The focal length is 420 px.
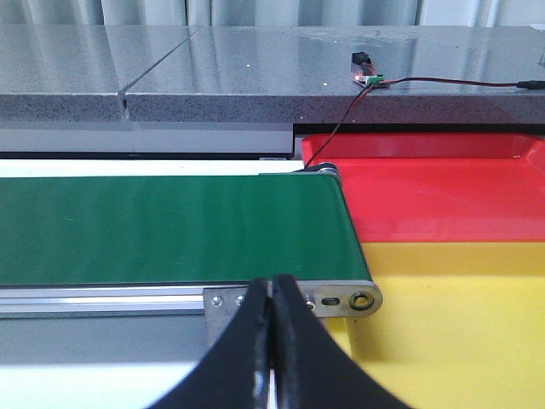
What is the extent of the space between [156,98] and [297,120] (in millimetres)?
185

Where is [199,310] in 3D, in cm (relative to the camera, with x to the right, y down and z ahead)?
(-4.6, 7.7, 27.9)

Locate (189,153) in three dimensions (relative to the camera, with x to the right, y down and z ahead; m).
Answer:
(-0.116, -0.059, 0.607)

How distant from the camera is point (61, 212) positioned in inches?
13.61

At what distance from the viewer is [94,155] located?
608 mm

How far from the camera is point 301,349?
78 mm

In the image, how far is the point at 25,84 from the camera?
57.4 centimetres

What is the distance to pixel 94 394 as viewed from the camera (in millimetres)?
281

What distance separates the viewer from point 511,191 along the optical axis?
0.509 meters

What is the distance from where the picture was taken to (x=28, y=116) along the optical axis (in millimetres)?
555

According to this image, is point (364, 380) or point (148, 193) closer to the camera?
point (364, 380)

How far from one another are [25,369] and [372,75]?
0.507 m

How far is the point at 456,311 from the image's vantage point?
337 millimetres

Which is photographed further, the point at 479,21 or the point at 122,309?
the point at 479,21

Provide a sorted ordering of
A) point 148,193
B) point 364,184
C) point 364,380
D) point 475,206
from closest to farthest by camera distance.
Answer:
point 364,380
point 148,193
point 475,206
point 364,184

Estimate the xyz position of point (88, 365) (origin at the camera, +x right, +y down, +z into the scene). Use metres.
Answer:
(-0.129, 0.122, 0.300)

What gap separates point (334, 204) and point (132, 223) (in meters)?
0.165

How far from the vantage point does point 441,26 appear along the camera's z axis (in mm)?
1067

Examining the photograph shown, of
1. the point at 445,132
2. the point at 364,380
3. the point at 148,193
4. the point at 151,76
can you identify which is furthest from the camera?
the point at 151,76

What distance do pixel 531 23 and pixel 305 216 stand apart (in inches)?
44.32

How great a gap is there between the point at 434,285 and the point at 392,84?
313 mm

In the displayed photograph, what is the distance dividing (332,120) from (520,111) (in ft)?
0.782

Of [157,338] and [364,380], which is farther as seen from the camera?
[157,338]
